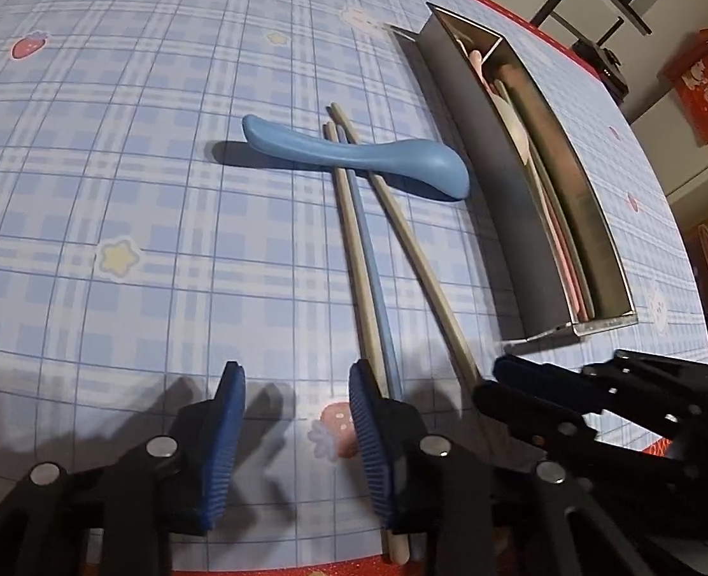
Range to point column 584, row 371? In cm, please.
approximately 16.1 cm
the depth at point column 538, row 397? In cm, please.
approximately 16.8 cm
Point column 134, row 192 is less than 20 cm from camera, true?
yep
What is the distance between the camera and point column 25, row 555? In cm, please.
approximately 3.6 cm
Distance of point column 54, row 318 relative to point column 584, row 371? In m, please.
approximately 0.231 m
